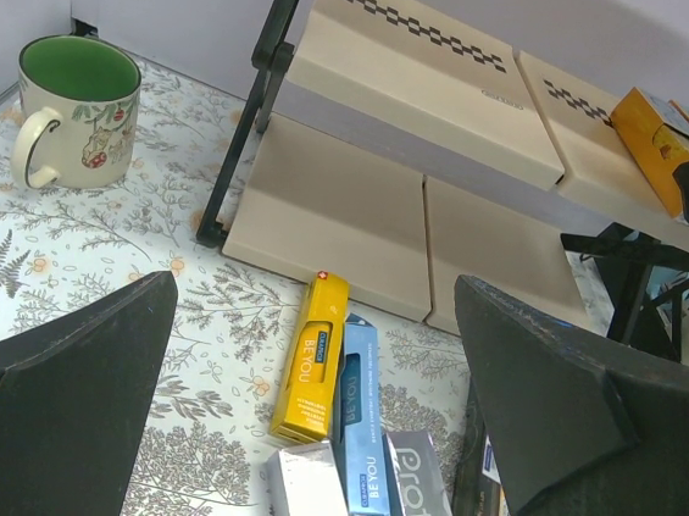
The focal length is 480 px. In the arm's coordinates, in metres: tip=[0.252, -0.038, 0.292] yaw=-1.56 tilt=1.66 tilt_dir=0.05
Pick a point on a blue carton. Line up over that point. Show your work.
Blue carton: pixel (359, 451)
Spot straight below the gripper: (162, 512)
Offset right in the picture ≈ 0.134 m
Offset up in the picture ≈ 0.047 m
Picture right, in the arm's axes = (cos(yaw), sin(yaw)) = (cos(-1.56), sin(-1.56)) = (0.011, -1.000)
Picture up, in the arm's axes = (-sin(yaw), cos(yaw)) = (1.000, 0.011)
Move = offset right × picture right + offset up × picture up = 0.134 × (0.011, -1.000) + 0.047 × (1.000, 0.011) = (0.048, -0.133) m
New position = tip + move = (0.252, -0.038) + (0.048, -0.133) = (0.300, -0.171) m
Length of the move = √(0.048² + (-0.133)²) = 0.141 m
Already lined up (within 0.02 m)? 0.141 ≥ 0.02, so no
